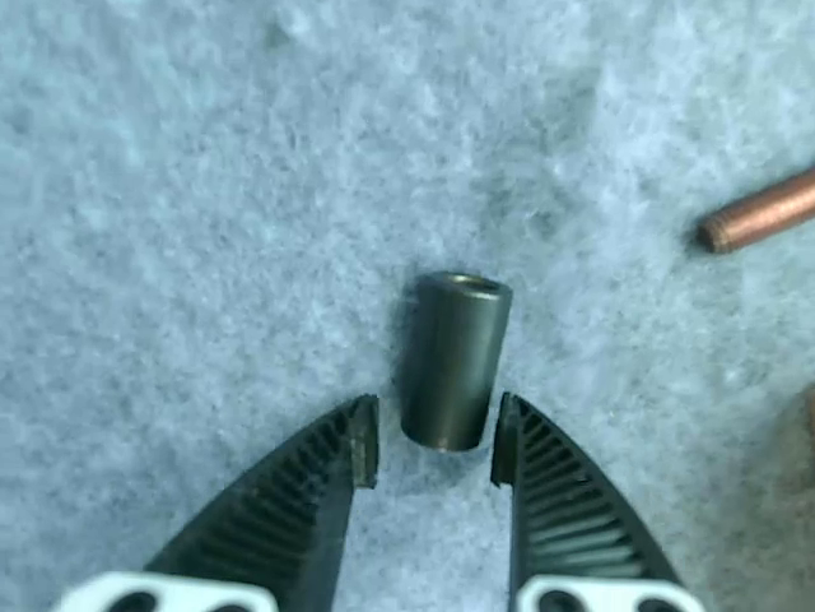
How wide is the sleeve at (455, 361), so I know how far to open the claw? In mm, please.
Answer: 21 mm wide.
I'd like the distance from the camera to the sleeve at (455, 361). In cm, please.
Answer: Looks like 11 cm.
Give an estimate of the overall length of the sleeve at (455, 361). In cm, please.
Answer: 4 cm end to end.
